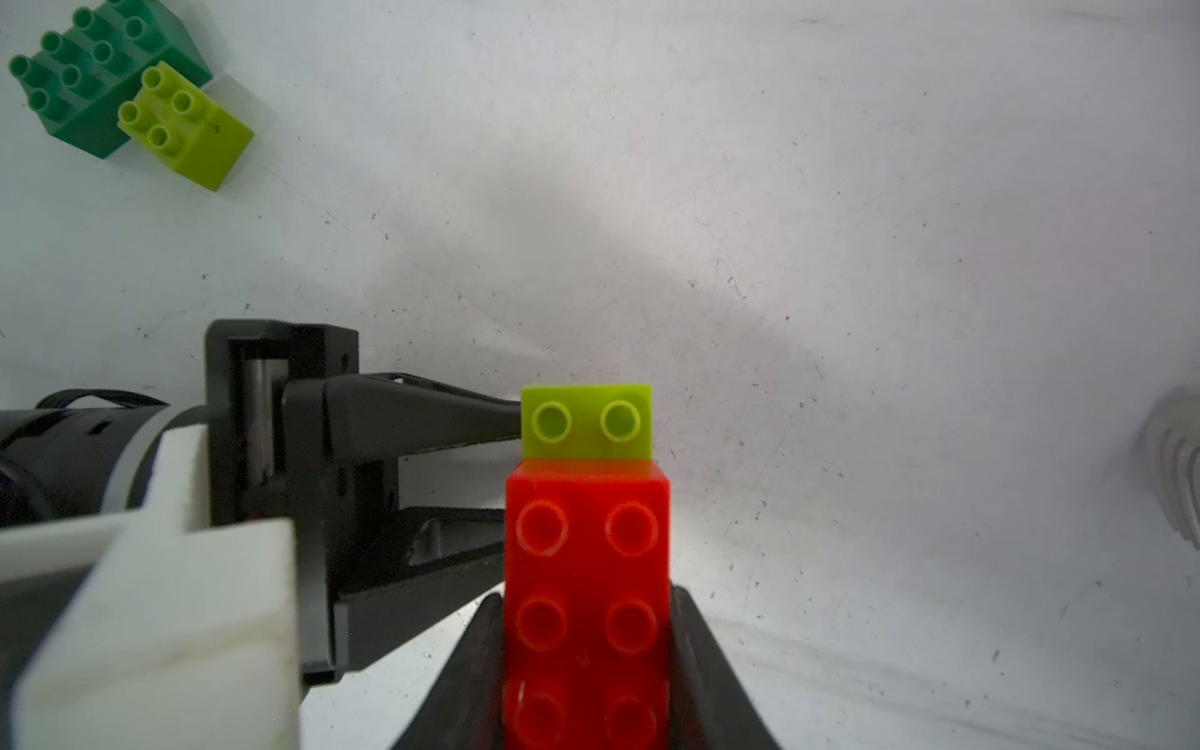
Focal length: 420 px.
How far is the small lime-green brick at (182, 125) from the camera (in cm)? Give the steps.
Real size ≈ 3.1 cm
Endpoints: (158, 158), (207, 95)
Size in pixels = √((207 − 158)² + (158 − 95)²) = 80 px
Distance from the camera = focal length × real size ÷ size in pixels = 420 × 3.1 ÷ 80 = 16.3 cm
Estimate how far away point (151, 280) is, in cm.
19.0
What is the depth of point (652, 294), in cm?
18.0
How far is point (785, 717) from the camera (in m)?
0.17
